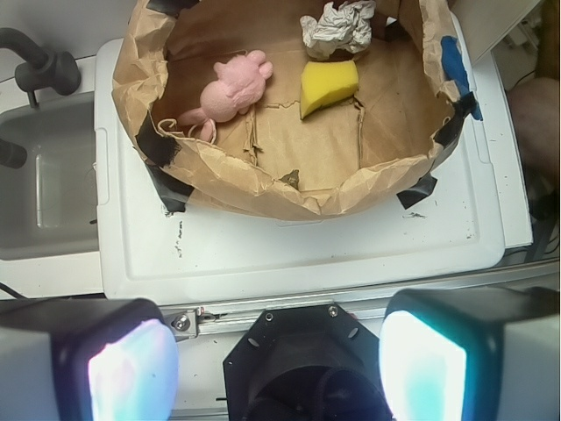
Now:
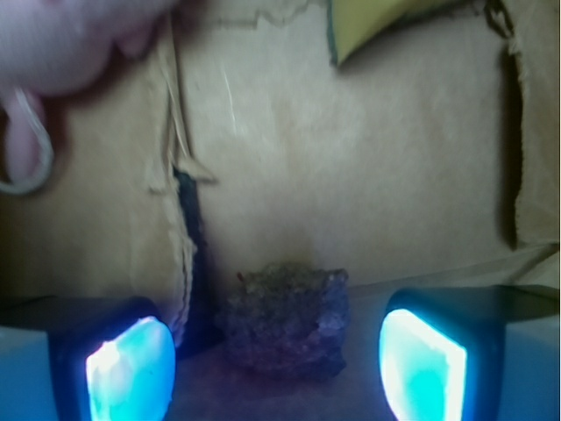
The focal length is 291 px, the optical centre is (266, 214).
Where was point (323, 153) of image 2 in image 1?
[297, 145]
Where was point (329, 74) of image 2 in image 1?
[299, 122]
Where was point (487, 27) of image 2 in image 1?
[354, 108]
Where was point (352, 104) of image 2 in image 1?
[307, 131]
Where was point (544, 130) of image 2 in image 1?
[375, 140]
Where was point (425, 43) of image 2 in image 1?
[331, 114]
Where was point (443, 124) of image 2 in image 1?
[337, 138]
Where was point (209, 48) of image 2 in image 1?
[264, 113]
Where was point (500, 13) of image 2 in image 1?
[358, 103]
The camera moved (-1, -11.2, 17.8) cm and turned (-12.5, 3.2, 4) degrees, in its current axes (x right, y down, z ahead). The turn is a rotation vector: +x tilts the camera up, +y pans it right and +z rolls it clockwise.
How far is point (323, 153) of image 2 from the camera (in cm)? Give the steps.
In image 1: (297, 145)
Lens distortion: small
Without the rotation = (297, 145) rotated by (12.5, -3.2, -4) degrees = (275, 72)
Disparity in y = 72 − 153 = -81 px
Pixels from centre = 72 − 214 = -142 px
Depth = (focal length × move down − pixels from centre × move ahead) ÷ disparity = (291 × (-11.2) − (-142) × 17.8) ÷ (-81) = (-3259.2 − (-2527.6)) ÷ (-81) = -731.6 ÷ (-81) = 9.0 cm
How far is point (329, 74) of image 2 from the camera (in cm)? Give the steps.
In image 1: (299, 122)
Lens distortion: small
Without the rotation = (299, 122) rotated by (12.5, -3.2, -4) degrees = (276, 45)
Disparity in x = 276 − 329 = -53 px
Pixels from centre = 276 − 266 = 10 px
Depth = (focal length × move right − pixels from centre × move ahead) ÷ disparity = (291 × (-1) − 10 × 17.8) ÷ (-53) = (-291 − 178) ÷ (-53) = -469 ÷ (-53) = 8.8 cm
